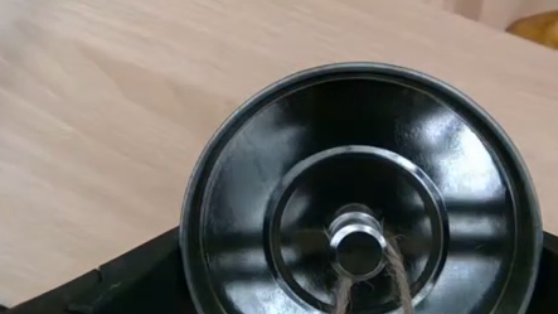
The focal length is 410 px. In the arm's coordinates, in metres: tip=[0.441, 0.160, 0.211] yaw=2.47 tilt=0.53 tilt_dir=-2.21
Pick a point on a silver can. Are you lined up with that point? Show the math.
Silver can: pixel (363, 261)
Going straight down, the gripper lands at: (354, 240)
Gap right in the picture ≈ 0.000 m
Gap up in the picture ≈ -0.004 m
Picture right, in the arm's axes = (cos(yaw), sin(yaw)) = (cos(2.47), sin(2.47)) = (-0.783, 0.622)
Picture up, in the arm's axes = (-sin(yaw), cos(yaw)) = (-0.622, -0.783)
Move = gap right × picture right + gap up × picture up = 0.000 × (-0.783, 0.622) + (-0.004) × (-0.622, -0.783) = (0.002, 0.003) m
New position = tip + move = (0.441, 0.160) + (0.002, 0.003) = (0.443, 0.163) m
Length of the move = √(0.002² + 0.003²) = 0.004 m
Lined up (within 0.02 m)? 0.004 < 0.02, so yes
